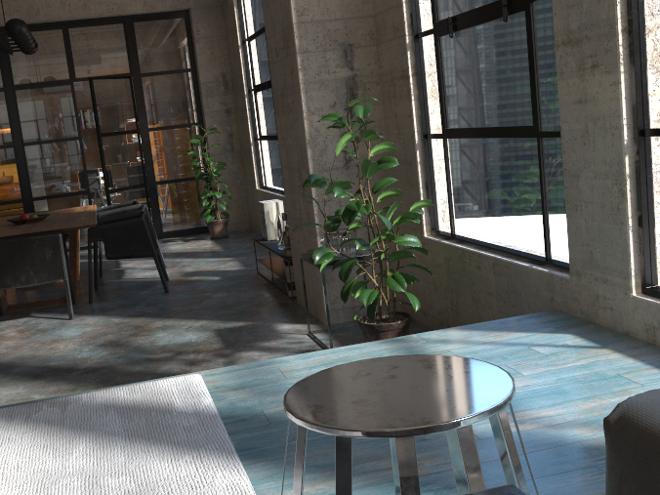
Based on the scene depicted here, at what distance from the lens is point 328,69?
5959 mm

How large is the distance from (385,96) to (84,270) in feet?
17.6

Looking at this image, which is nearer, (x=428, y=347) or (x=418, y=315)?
(x=428, y=347)

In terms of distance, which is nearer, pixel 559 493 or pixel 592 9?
pixel 559 493

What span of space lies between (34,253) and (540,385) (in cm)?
532

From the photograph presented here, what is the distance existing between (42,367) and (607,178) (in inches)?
157

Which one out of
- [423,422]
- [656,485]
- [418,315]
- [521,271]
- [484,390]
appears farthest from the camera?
[418,315]

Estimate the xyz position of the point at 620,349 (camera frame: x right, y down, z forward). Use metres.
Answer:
(1.12, 0.39, 3.40)

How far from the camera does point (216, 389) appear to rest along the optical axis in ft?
11.2

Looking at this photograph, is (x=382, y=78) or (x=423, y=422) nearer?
(x=423, y=422)

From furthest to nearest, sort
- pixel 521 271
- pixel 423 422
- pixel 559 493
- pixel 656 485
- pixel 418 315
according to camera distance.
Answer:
pixel 418 315
pixel 521 271
pixel 559 493
pixel 423 422
pixel 656 485

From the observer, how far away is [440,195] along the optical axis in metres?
5.48

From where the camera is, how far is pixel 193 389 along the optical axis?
3.42 metres

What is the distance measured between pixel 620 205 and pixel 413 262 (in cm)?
251

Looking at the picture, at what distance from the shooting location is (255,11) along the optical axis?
400 inches

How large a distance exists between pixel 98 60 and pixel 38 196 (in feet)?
6.73

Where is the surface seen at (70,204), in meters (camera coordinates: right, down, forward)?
(-3.61, -0.60, 11.90)

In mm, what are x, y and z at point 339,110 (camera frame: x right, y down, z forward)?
(62, -945, 6012)

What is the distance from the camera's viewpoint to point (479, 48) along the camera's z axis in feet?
15.3

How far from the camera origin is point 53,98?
38.3 feet

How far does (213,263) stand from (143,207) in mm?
1035

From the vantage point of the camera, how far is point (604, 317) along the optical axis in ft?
12.2

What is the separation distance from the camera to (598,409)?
2791 millimetres
